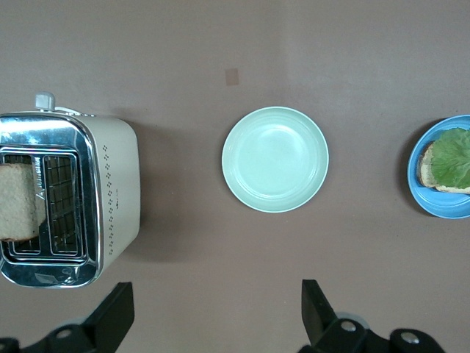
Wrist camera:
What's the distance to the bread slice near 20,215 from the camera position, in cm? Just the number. 37.3
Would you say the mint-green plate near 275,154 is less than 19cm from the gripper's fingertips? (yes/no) No
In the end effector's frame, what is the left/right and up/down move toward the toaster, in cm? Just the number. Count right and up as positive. -19.2, 7.4
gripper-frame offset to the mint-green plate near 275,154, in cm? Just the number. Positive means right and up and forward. 8.1, 7.6, 38.7
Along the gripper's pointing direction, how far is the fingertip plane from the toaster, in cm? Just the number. 21.3
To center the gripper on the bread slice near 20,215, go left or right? left
